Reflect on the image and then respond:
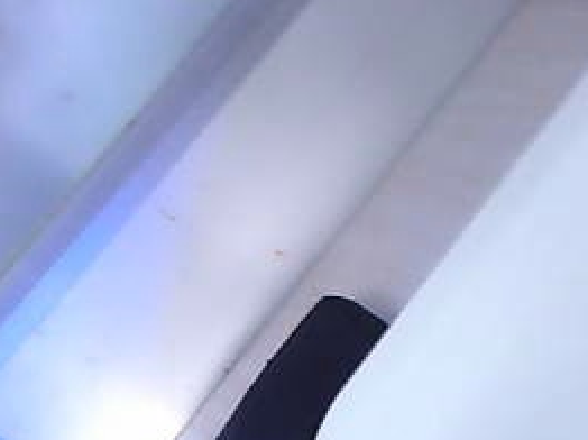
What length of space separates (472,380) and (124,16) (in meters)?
0.37

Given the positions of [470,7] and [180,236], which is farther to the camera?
[470,7]

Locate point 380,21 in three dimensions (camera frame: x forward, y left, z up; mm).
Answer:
(718, -60, 138)

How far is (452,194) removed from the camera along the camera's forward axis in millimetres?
650

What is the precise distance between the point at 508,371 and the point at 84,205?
1.123 ft

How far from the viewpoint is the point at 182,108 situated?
677mm

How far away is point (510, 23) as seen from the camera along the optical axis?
752mm

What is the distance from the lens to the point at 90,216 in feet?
2.17

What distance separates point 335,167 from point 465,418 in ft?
1.08

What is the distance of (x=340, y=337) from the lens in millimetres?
588

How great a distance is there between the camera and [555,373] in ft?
1.30

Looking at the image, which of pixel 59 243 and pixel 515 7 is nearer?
pixel 59 243

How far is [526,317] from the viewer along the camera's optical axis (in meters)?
0.43

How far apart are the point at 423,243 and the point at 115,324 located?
210mm

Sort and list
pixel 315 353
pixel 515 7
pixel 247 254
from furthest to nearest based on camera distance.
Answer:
1. pixel 515 7
2. pixel 247 254
3. pixel 315 353

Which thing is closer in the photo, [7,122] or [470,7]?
[7,122]

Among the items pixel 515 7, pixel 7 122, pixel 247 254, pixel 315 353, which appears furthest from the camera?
pixel 515 7

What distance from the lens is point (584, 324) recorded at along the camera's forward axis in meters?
0.40

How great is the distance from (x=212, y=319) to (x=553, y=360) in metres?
0.34

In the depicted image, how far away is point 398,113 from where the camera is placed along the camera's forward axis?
735mm

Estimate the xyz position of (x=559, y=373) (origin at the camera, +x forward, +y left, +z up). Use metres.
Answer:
(0.394, -0.104, -0.060)

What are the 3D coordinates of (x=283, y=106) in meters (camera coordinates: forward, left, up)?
(0.700, 0.007, 0.077)

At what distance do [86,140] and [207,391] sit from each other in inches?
7.49
